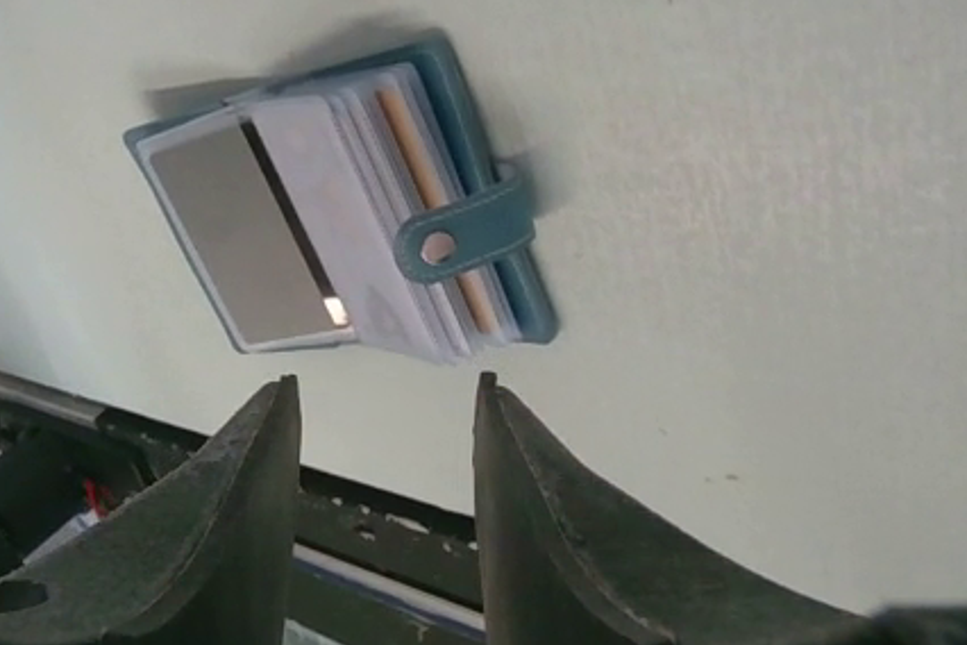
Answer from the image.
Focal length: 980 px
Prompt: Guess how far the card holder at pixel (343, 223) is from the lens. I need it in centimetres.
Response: 32.1 centimetres

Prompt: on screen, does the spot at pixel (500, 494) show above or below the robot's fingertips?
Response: below

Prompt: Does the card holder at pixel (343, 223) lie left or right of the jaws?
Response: left

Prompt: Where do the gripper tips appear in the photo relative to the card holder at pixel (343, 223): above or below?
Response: below

